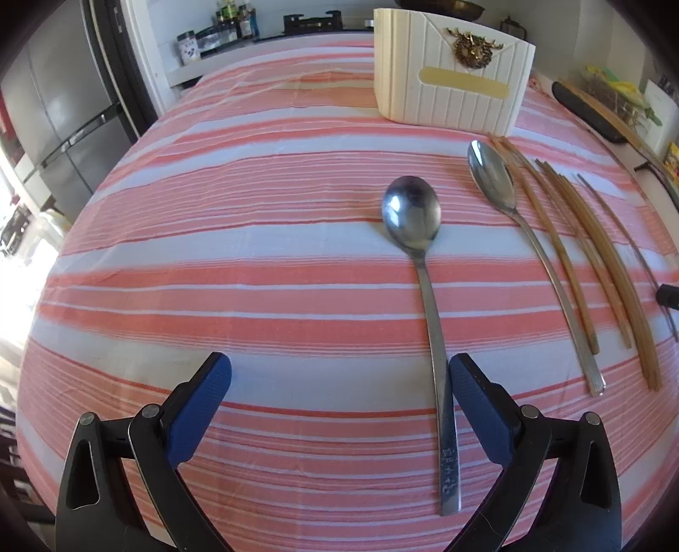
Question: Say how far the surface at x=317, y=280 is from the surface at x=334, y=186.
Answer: 7.6 cm

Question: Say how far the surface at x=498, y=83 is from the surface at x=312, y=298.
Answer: 26.2 cm

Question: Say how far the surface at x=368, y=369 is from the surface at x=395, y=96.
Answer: 23.8 cm

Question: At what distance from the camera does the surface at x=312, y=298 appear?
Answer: 13.0 cm

